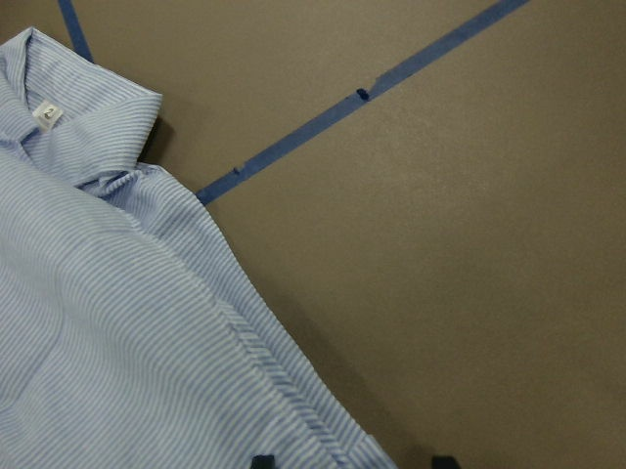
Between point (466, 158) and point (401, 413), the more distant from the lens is point (466, 158).
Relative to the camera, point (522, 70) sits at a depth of 0.208 meters.
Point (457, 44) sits 0.224 meters from the camera.
